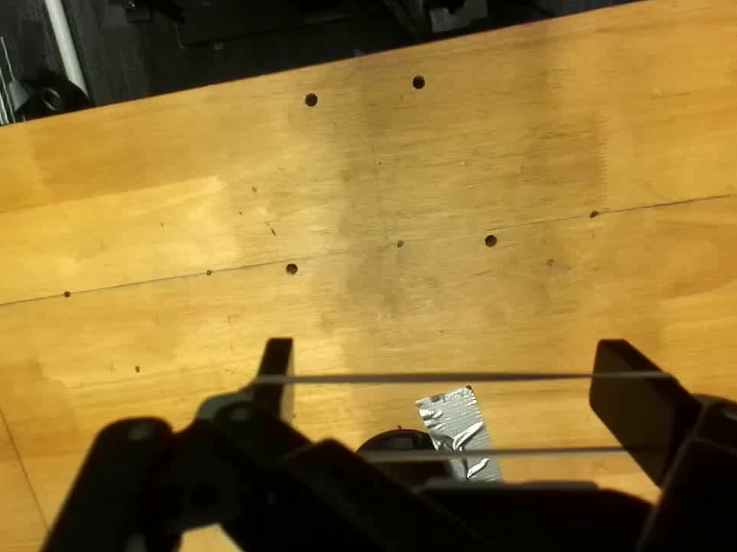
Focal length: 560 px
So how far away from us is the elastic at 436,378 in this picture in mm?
Roughly 470 mm.
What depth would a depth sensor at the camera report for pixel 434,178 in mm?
Roughly 428 mm.
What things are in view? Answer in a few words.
Wooden surface, black gripper, stretched bands, silver tape
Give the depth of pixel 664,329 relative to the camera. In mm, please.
Roughly 454 mm.
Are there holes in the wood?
Yes, the wooden surface has several small dark holes.
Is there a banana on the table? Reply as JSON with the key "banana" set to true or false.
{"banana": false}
